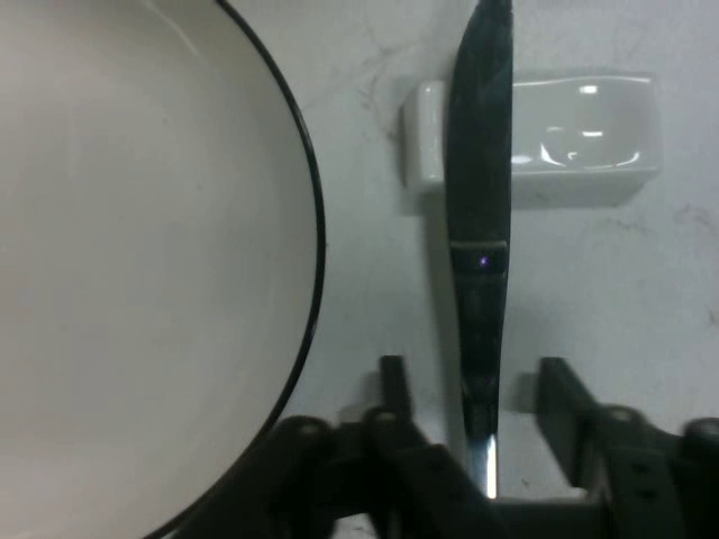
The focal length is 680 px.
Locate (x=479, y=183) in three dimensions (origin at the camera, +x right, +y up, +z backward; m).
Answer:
(0.034, 0.024, -0.192)

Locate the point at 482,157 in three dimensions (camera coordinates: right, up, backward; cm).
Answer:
(3.4, 3.1, -19.0)

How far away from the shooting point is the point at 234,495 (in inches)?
4.27

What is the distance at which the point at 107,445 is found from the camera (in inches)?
7.63

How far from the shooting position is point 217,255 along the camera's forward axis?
0.199 metres

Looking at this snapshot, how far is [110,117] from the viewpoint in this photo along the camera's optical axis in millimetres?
201

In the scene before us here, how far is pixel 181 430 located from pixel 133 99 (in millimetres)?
97

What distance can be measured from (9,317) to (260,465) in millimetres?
116

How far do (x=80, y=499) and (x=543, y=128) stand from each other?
164 mm

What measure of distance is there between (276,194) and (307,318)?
0.126 ft

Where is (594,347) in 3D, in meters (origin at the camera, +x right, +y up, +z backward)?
(0.070, -0.024, -0.204)

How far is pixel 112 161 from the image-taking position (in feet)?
0.656

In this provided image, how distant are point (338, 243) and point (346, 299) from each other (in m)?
0.017

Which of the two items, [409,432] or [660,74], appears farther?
[660,74]

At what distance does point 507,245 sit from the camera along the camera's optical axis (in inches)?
7.78

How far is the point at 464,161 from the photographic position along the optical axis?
191 millimetres

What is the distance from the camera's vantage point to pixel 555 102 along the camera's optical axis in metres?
0.192

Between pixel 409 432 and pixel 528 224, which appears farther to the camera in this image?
pixel 528 224

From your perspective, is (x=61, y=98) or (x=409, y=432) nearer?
(x=409, y=432)

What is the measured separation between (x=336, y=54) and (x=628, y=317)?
0.118 metres

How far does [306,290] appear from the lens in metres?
0.182
